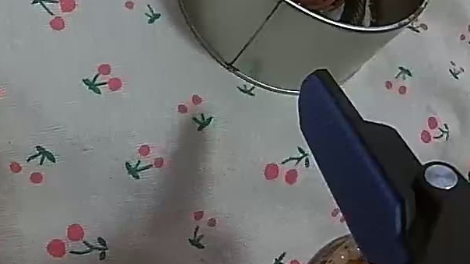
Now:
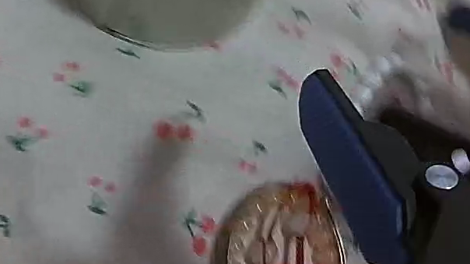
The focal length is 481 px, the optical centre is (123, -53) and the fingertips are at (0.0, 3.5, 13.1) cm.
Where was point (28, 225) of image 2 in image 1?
[125, 251]
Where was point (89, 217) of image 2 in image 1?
[188, 250]
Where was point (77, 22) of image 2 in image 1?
[201, 55]
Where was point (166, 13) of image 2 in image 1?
[288, 56]
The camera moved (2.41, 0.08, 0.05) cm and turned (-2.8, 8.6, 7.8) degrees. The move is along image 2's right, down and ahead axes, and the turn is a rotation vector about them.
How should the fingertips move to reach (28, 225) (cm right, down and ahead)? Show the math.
Same point in image 1: (125, 251)
Lens distortion: too large to triangulate
Depth: about 13.4 cm
Right of the camera: about -3.1 cm
Down from the camera: about 8.9 cm
Offset = (right, down, depth) - fingertips = (-3.1, 8.9, 13.4) - (0.0, 3.5, 13.1) = (-3.1, 5.4, 0.3) cm
Between the fingers? no
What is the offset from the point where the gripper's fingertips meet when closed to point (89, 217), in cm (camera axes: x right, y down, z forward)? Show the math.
Same point in image 1: (188, 250)
Lens distortion: too large to triangulate
Depth: about 14.0 cm
Right of the camera: about -1.1 cm
Down from the camera: about 8.9 cm
Offset = (right, down, depth) - fingertips = (-1.1, 8.9, 14.0) - (0.0, 3.5, 13.1) = (-1.1, 5.4, 0.9) cm
Between the fingers? no
